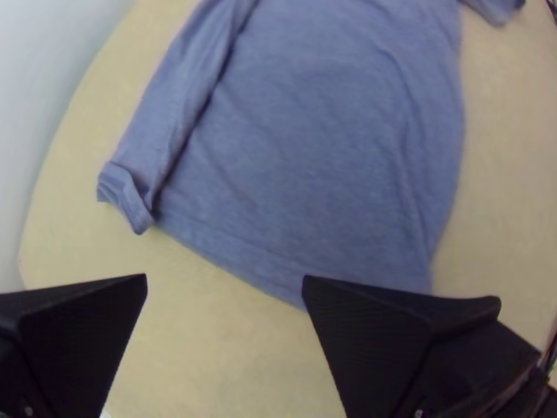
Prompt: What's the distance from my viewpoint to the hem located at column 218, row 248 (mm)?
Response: 220

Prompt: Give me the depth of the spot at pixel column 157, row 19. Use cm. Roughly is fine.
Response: 31

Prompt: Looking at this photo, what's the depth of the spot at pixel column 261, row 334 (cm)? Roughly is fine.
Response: 20

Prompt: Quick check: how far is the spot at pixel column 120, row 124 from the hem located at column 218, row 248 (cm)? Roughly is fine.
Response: 22

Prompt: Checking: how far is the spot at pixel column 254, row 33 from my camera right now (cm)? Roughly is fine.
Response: 25

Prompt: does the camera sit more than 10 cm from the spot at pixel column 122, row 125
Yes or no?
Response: yes

